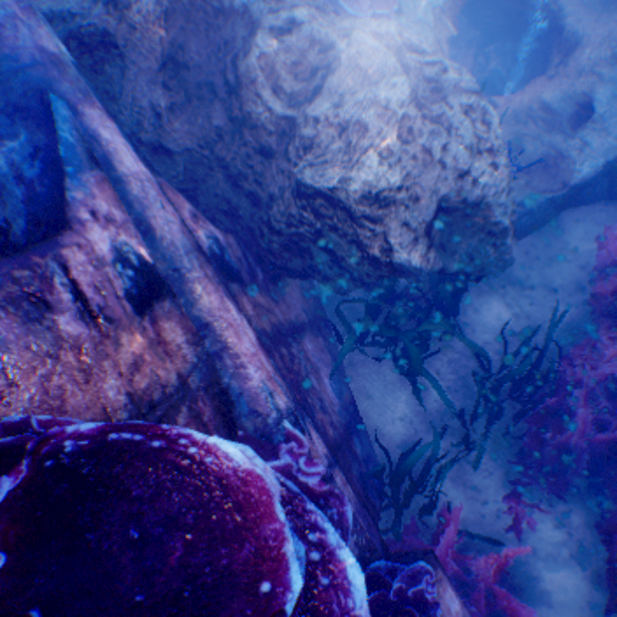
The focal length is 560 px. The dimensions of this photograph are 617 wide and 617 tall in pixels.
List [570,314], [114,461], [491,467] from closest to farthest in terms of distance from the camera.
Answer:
[114,461]
[491,467]
[570,314]

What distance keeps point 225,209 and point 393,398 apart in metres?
2.58

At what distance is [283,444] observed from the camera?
343 centimetres

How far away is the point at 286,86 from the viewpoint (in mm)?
4206

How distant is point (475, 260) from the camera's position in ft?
13.8

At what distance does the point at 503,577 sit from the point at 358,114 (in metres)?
4.04

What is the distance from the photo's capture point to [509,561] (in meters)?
4.66

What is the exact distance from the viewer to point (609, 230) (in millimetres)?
6174

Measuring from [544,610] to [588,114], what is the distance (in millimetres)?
5553

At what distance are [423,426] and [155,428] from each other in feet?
13.9

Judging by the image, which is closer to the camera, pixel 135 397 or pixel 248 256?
pixel 135 397

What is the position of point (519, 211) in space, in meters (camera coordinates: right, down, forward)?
(2.48, -1.09, 6.54)

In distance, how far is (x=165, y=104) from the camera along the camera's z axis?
4.67 m

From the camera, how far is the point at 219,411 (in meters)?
3.30

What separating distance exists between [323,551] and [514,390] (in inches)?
157

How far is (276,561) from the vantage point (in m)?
1.71

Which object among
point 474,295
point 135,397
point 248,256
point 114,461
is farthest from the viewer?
point 474,295

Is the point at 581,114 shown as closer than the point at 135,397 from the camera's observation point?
No

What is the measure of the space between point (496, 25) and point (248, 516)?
8493mm

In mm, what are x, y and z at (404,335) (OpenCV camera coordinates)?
(963, 296, 5499)

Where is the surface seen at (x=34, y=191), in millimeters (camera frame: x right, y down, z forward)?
(-1535, -626, 3450)

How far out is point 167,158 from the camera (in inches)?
190

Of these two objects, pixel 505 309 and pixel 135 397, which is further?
pixel 505 309
